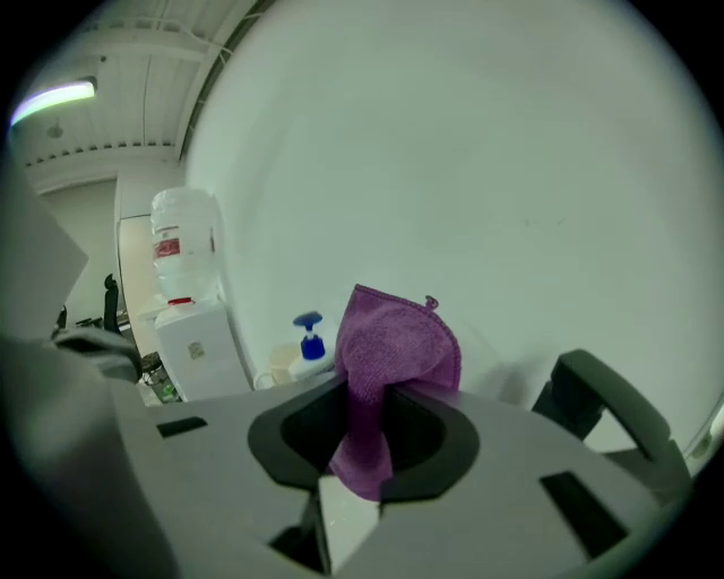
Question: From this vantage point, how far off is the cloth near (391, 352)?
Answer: The camera is 9.1 cm from the cloth near (391, 352).

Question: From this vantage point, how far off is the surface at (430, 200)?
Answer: The camera is 14.2 cm from the surface at (430, 200).

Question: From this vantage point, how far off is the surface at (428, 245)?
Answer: The camera is 15.4 cm from the surface at (428, 245).

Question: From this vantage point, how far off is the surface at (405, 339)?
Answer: The camera is 9.4 cm from the surface at (405, 339).

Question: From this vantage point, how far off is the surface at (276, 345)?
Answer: The camera is 38.7 cm from the surface at (276, 345).

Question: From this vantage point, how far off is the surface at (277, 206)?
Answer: The camera is 26.6 cm from the surface at (277, 206).

